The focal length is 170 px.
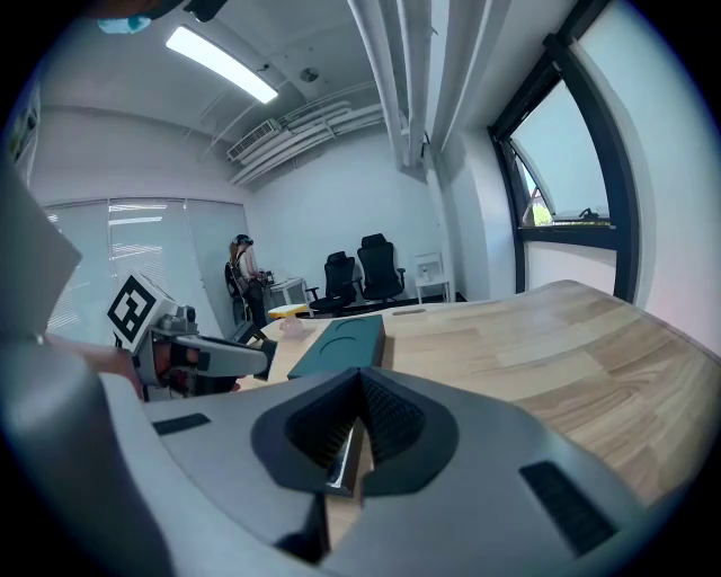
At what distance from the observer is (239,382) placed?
1.245 ft

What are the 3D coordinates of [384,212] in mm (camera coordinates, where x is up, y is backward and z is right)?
(1061, -2362, 343)

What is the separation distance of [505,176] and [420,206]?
1312 millimetres

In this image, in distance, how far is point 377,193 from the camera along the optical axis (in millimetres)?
2318

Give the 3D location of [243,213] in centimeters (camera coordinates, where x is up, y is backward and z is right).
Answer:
(136.1, -272.9, -222.8)

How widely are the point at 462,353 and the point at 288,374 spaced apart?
1.149 feet

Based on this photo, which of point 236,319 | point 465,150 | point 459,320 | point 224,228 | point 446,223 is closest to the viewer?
point 459,320

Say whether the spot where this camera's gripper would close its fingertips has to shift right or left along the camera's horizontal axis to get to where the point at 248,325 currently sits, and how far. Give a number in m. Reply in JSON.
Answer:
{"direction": "left", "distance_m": 0.407}

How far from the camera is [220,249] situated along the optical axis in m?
2.275

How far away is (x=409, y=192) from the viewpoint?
2.213 meters

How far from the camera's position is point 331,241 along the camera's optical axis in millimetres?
2647

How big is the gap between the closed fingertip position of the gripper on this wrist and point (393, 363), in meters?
0.282

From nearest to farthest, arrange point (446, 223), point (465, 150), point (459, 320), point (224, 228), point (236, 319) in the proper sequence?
point (459, 320)
point (465, 150)
point (446, 223)
point (236, 319)
point (224, 228)

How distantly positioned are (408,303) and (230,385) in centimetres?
256.0

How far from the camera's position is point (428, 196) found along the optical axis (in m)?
2.170

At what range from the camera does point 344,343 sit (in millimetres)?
359

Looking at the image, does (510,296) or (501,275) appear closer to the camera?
(510,296)

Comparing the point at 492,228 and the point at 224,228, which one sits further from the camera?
the point at 224,228

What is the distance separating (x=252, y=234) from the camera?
2948mm

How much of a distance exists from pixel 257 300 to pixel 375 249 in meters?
1.806

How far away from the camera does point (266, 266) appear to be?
10.013 feet

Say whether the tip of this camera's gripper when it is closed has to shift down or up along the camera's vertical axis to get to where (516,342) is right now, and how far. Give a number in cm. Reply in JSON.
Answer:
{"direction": "down", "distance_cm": 7.1}

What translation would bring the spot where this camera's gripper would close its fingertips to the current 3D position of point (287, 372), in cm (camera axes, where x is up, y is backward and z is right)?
(-17.8, -29.6, -18.7)

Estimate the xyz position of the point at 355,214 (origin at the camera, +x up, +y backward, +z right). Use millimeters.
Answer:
(1065, -2465, -87)

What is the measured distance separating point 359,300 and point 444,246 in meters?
1.456

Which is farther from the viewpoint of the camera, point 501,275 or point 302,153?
point 302,153

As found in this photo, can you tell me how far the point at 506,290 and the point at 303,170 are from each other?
3.235 meters
